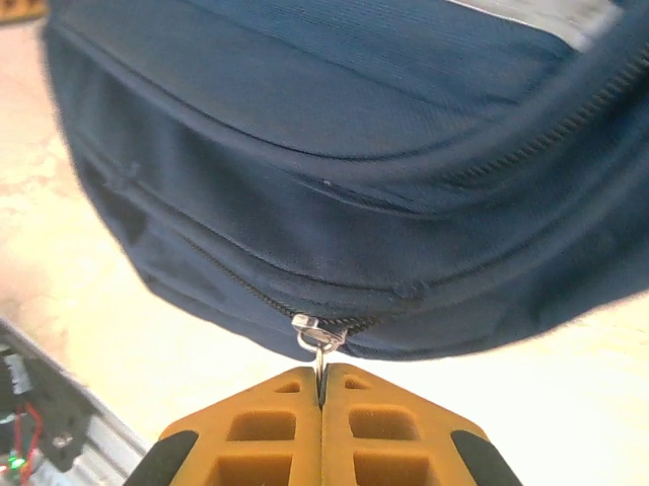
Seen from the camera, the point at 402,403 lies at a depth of 7.2 cm.
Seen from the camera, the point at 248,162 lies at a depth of 18.3 cm.
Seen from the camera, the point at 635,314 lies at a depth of 17.6 cm.
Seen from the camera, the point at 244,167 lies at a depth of 18.3 cm.
